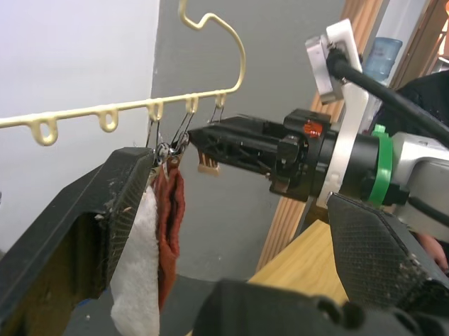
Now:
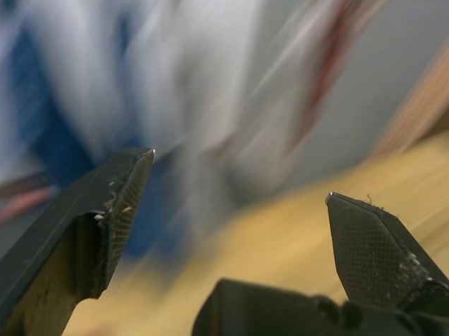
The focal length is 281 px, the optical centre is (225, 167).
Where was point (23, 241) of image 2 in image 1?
on the gripper
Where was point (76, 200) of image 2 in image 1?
on the gripper
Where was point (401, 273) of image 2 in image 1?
on the gripper
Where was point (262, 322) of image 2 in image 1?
on the gripper
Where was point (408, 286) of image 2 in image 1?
on the gripper
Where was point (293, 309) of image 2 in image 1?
on the gripper
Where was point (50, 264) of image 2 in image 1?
on the gripper
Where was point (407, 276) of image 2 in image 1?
on the gripper
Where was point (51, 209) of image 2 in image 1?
on the gripper
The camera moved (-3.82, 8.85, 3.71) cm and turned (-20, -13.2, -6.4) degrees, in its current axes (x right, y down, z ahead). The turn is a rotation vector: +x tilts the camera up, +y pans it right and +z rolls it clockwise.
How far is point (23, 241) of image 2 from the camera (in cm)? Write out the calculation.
Match in image 1: it moves with the camera, so can't triangulate
Depth by eye: about 5.7 cm
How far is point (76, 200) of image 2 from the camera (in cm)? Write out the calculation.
Match in image 1: it moves with the camera, so can't triangulate
Depth by eye: about 6.4 cm
